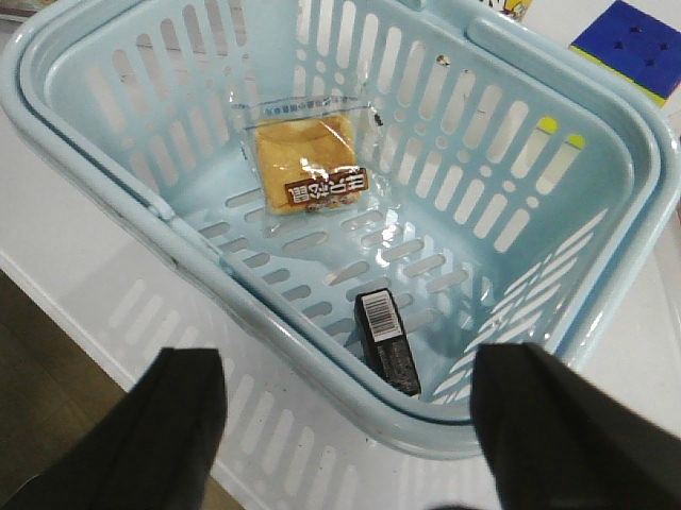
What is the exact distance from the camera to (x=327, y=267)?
421 millimetres

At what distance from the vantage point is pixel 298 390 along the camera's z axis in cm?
38.1

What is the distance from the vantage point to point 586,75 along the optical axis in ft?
0.94

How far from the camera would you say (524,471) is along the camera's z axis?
84mm

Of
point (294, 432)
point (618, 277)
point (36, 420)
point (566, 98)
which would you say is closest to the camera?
point (618, 277)

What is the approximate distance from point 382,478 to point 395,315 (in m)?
0.11

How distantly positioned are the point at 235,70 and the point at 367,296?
8.06 inches

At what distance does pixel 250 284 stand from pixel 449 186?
22.8 cm

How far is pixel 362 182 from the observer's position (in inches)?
15.61

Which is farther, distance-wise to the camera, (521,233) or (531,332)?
(521,233)

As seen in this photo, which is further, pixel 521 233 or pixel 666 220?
pixel 521 233

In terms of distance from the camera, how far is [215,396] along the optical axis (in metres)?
0.10

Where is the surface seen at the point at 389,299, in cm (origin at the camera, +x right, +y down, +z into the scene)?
(3.5, 3.8, 34.8)

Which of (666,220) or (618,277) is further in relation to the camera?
(666,220)

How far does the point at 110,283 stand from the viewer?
411 millimetres

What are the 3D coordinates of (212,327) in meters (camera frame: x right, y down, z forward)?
(-0.095, 0.065, 0.399)

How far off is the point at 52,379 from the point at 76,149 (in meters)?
1.03

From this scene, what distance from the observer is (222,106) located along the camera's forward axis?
420 millimetres

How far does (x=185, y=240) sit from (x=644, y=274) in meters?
0.39

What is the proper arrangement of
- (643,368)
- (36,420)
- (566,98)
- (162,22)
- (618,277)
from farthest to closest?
(36,420) > (643,368) > (162,22) > (566,98) > (618,277)

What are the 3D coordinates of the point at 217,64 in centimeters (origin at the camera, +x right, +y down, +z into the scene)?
(-8.8, -13.2, 38.8)

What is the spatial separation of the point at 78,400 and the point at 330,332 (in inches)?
35.79

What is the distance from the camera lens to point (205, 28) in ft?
1.17
